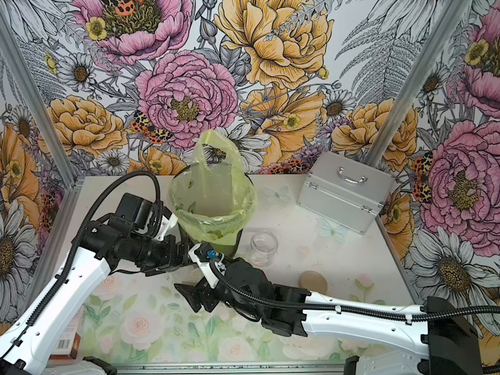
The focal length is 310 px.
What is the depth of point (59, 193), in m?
1.199
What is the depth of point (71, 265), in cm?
47.4
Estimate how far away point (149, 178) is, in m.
0.634
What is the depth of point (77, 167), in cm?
124.3
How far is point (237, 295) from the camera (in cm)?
55.8
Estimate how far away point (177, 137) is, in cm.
113.1
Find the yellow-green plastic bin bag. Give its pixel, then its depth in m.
(213, 197), 0.987 m
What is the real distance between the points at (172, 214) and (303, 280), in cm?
48.8
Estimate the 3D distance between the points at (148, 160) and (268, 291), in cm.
80.3
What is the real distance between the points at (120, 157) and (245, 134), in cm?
49.4
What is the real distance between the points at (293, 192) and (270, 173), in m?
0.136
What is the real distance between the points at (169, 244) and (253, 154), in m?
0.675
